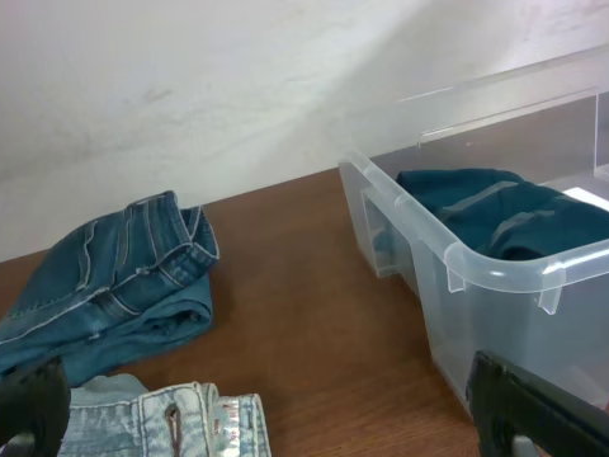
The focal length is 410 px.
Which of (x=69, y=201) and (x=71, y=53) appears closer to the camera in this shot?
(x=71, y=53)

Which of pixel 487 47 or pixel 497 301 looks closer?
pixel 497 301

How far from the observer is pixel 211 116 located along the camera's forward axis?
0.566 m

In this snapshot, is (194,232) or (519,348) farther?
(194,232)

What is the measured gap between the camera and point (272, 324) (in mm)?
365

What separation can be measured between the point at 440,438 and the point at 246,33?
0.498 metres

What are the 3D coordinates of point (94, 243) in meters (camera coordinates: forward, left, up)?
(0.454, 0.241, -0.017)

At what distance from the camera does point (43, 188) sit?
55.3 cm

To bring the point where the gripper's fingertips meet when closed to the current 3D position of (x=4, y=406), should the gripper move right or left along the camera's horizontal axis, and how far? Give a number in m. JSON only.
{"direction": "left", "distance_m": 0.045}

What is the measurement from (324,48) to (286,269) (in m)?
0.320

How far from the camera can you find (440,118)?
1.333 ft

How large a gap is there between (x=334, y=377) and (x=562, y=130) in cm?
35.4

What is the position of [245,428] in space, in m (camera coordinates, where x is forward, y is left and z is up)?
(0.238, 0.035, -0.117)

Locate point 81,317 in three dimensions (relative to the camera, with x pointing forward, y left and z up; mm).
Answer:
(338, 191, -77)

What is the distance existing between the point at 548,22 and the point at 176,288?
2.135 ft

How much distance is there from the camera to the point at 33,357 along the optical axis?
32.9 cm

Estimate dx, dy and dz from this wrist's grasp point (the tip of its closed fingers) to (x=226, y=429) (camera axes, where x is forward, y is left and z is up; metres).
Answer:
(0.141, 0.037, -0.083)

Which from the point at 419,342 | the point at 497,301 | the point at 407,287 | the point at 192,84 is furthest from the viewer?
the point at 192,84

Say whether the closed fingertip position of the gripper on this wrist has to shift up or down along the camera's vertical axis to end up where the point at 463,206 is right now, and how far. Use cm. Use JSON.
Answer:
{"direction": "up", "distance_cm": 5.2}

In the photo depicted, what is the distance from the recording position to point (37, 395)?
3.11 inches

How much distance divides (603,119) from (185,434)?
49.8 cm

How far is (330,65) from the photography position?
1.896ft

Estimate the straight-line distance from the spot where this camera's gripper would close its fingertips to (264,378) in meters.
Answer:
0.235

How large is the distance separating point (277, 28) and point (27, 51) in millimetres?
314

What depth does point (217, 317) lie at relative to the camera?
15.17 inches

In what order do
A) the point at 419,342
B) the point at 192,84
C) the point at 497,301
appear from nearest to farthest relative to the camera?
the point at 497,301 < the point at 419,342 < the point at 192,84

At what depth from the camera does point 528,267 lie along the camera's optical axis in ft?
0.561
